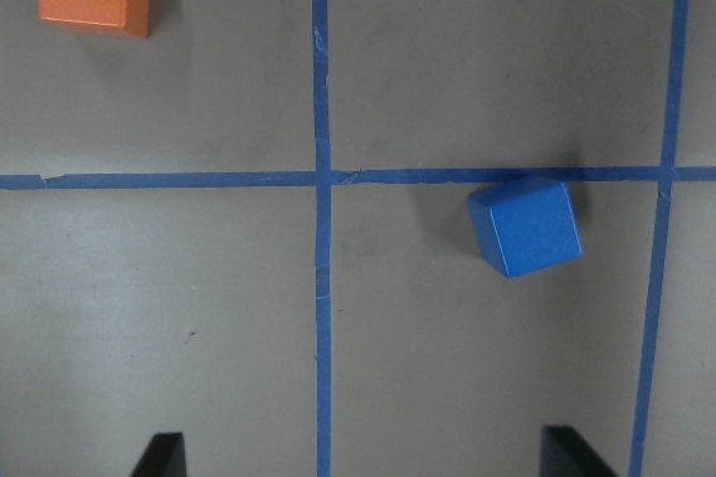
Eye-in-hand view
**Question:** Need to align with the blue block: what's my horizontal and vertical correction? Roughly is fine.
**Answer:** Right 0.11 meters; up 0.04 meters.

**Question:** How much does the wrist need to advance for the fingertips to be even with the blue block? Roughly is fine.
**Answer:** 0.20 meters.

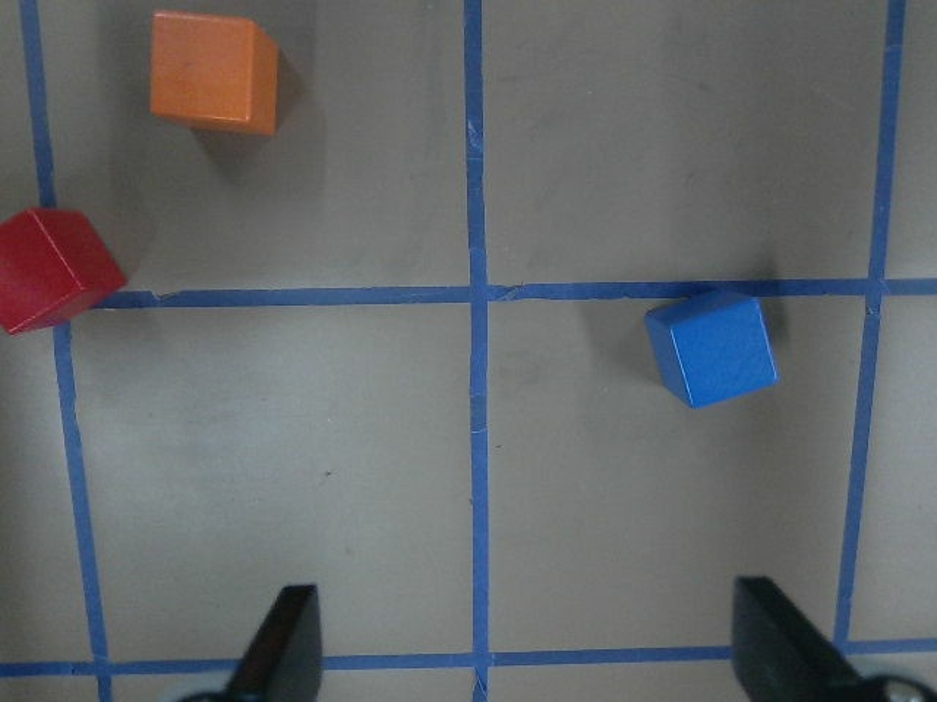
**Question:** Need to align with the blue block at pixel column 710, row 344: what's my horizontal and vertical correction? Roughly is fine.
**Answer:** Right 0.11 meters; up 0.04 meters.

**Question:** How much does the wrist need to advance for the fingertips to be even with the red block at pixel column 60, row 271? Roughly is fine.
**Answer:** 0.19 meters.

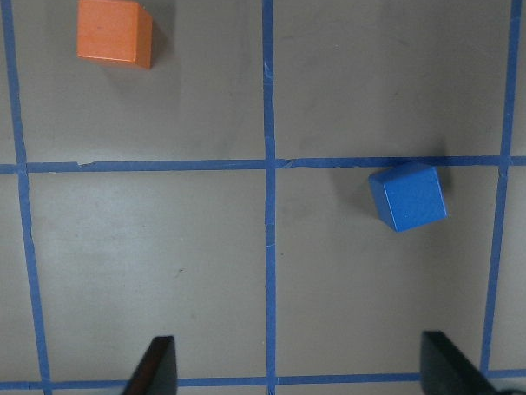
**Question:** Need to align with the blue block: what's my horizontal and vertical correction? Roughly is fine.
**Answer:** Right 0.11 meters; up 0.04 meters.

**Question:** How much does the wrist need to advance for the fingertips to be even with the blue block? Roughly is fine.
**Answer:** 0.20 meters.

